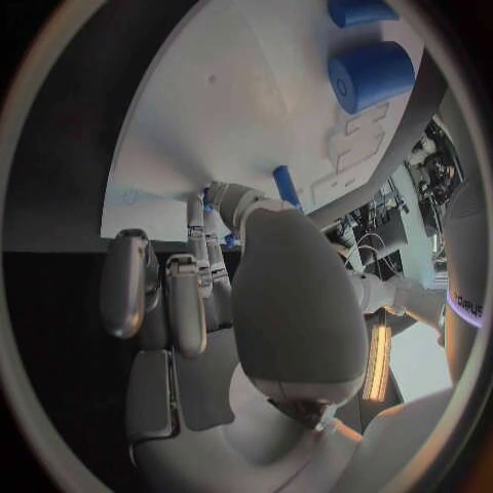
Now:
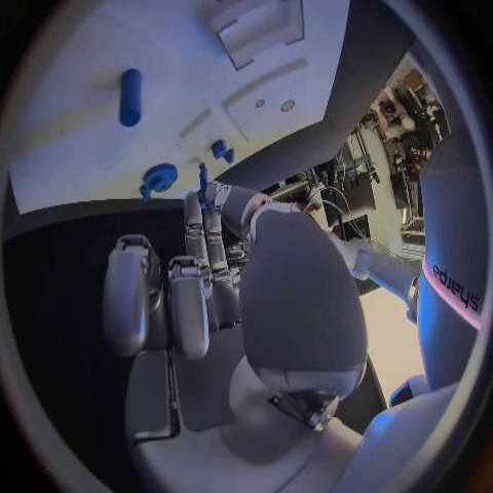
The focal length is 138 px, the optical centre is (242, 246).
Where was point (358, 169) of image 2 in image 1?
[388, 204]
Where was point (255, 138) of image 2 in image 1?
[320, 202]
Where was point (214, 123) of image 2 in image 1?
[301, 196]
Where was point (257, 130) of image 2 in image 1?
[323, 198]
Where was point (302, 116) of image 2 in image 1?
[354, 183]
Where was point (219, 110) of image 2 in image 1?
[308, 188]
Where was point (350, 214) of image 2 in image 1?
[384, 250]
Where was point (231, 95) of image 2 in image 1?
[319, 179]
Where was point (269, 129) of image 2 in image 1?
[331, 196]
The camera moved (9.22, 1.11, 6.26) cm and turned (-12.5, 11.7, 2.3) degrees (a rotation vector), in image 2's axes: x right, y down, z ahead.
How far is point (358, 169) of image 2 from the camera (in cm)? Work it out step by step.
Match in image 1: (388, 204)
Lens distortion: too large to triangulate
Estimated depth: about 113.1 cm
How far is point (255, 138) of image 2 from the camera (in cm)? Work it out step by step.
Match in image 1: (320, 202)
Lens distortion: too large to triangulate
Estimated depth: about 22.8 cm
